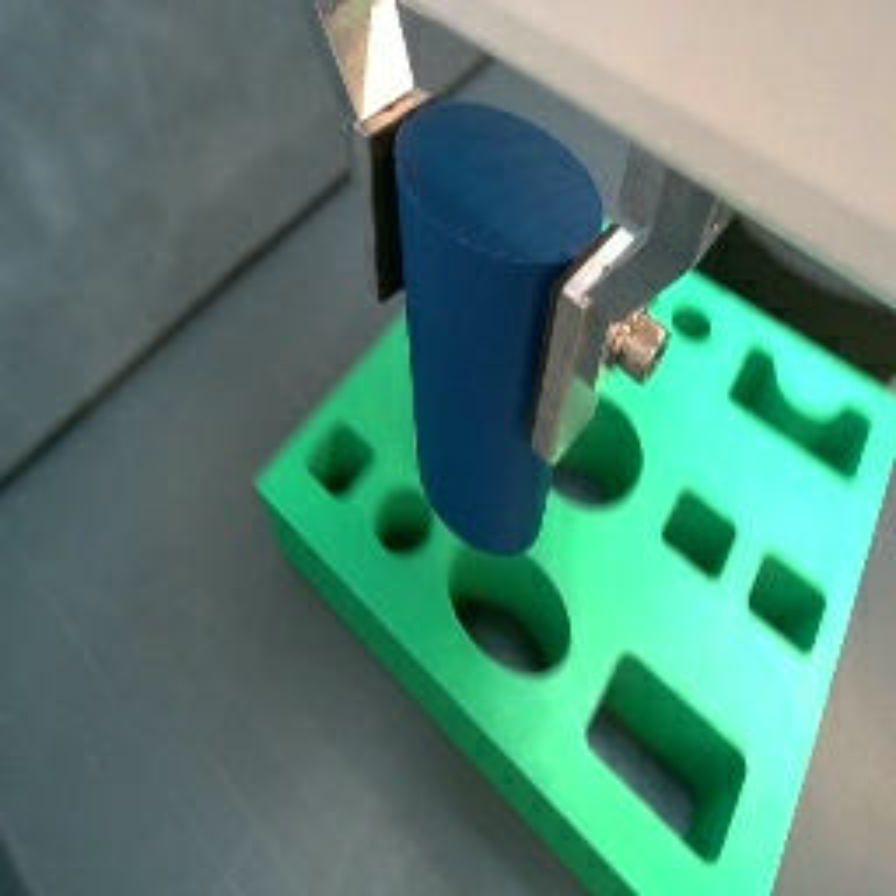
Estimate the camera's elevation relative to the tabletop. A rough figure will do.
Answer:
260 mm.
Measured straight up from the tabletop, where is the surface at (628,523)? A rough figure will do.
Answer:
49 mm.
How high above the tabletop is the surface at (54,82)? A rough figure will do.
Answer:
103 mm.
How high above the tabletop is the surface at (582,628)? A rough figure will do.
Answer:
49 mm.
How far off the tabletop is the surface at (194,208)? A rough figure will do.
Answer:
36 mm.
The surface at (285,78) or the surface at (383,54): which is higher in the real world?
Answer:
The surface at (383,54).
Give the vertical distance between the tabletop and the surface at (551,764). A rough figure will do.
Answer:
49 mm.
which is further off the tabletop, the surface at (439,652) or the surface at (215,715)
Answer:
The surface at (439,652).
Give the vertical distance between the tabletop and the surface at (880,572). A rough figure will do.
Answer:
0 mm.
